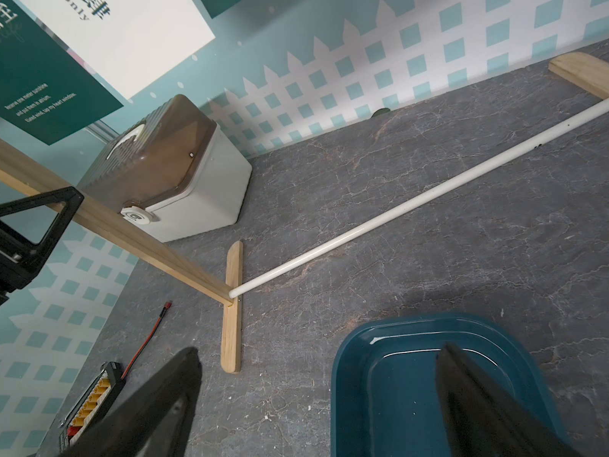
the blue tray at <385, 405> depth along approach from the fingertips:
10 centimeters
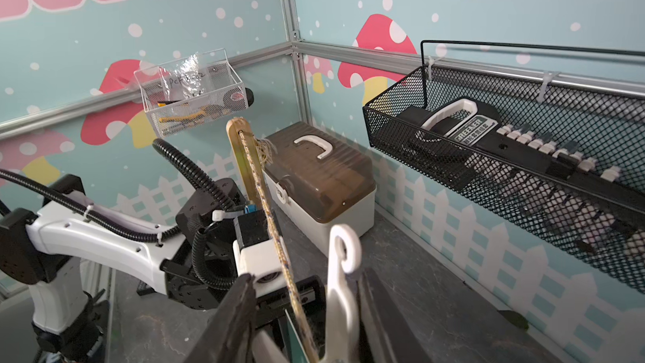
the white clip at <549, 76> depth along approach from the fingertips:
28 centimeters
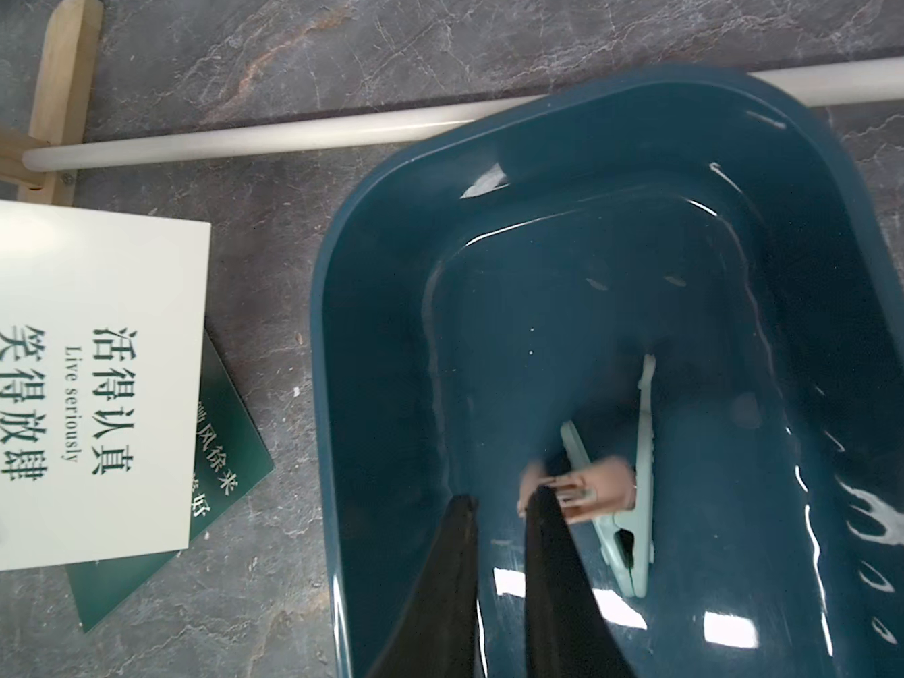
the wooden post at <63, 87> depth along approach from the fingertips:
25 centimeters
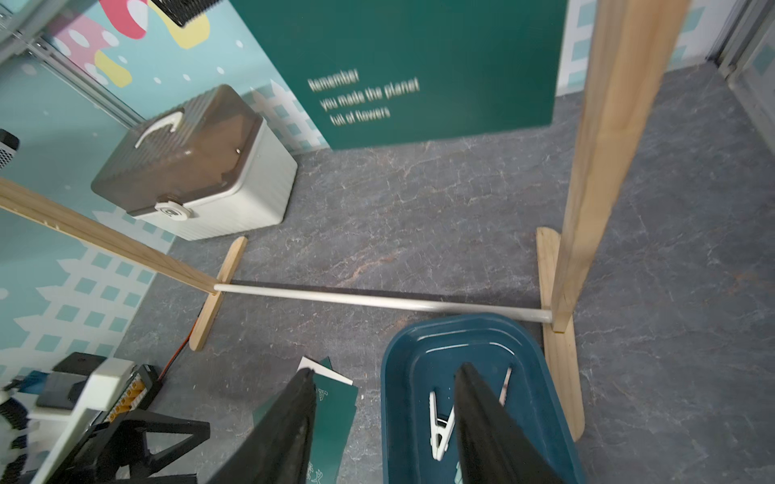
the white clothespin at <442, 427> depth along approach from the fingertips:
12 centimeters
